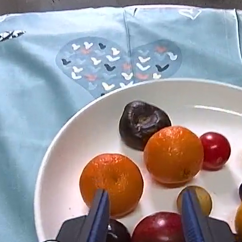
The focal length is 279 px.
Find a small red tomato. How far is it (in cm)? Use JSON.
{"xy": [214, 150], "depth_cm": 22.2}
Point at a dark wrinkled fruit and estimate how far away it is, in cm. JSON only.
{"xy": [144, 125], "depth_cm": 24.0}
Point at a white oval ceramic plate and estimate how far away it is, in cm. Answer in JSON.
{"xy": [234, 109], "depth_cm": 27.9}
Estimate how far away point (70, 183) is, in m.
0.206
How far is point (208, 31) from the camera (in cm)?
44.1
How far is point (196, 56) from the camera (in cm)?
36.6
